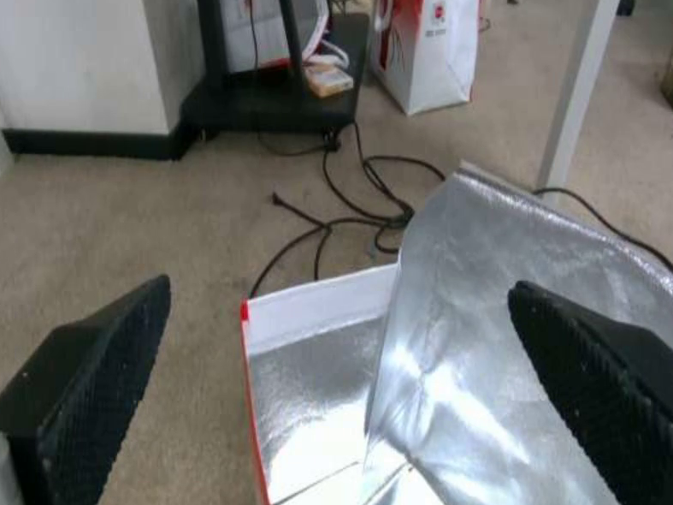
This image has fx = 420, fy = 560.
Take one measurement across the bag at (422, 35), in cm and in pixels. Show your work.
Actual size ≈ 27.0 cm
Opposite edges: (373, 31), (477, 41)
Size in pixels = √((477 - 373)² + (41 - 31)²) = 104 px
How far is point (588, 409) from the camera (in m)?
0.090
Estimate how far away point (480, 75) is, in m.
1.244
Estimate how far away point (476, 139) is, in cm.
99.7
